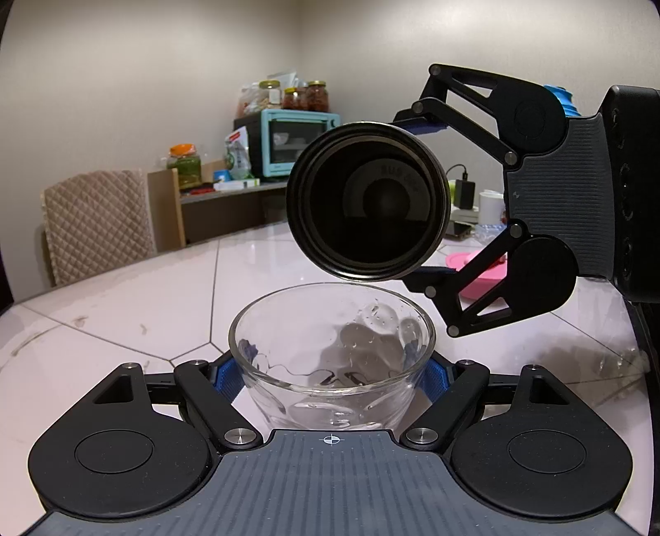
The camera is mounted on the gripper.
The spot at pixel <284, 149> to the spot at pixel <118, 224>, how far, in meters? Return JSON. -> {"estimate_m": 0.725}
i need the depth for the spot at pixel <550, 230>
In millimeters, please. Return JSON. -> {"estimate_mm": 133}
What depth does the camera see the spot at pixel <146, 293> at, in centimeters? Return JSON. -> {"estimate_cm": 35.5}
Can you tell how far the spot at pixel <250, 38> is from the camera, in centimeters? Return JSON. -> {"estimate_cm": 117.3}
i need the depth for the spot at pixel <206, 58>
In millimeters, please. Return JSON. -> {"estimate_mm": 1065}
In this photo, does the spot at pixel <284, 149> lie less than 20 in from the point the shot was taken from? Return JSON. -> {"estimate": false}
